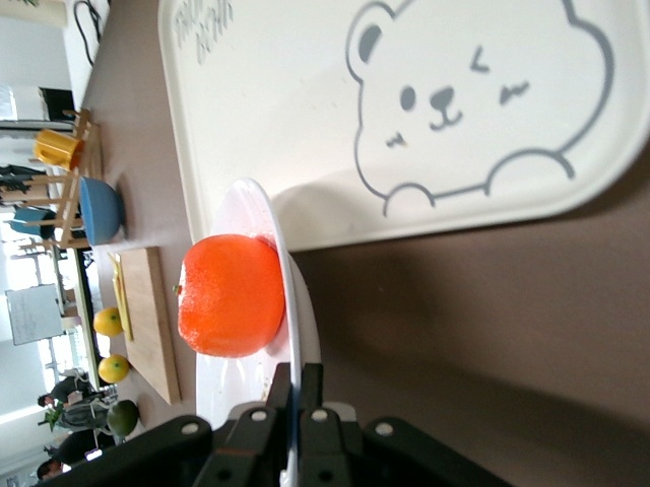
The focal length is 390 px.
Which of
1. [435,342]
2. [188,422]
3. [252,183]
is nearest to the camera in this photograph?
[188,422]

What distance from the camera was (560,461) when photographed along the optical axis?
0.478 feet

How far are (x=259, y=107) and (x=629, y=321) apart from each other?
245mm

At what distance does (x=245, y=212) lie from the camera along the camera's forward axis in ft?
0.814

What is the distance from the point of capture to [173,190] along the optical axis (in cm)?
47.4

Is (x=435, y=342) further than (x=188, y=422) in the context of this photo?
Yes

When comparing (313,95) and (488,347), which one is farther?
(313,95)

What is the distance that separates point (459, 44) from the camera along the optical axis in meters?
0.152

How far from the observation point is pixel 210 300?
7.98 inches

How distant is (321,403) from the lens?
0.131 meters

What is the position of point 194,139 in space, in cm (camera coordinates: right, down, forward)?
(-13.3, -10.6, 39.2)

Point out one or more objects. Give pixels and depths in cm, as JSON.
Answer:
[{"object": "plate", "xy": [304, 335], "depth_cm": 16.8}, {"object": "orange", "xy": [231, 294], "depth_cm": 20.4}]

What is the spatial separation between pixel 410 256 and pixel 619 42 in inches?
4.34

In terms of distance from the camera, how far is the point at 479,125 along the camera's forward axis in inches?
5.92

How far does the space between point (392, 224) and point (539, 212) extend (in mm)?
74

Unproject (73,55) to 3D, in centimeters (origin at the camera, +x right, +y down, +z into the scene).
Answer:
(-65.8, -49.3, 100.9)

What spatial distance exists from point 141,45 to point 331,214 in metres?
0.435

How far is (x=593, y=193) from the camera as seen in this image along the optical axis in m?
0.117
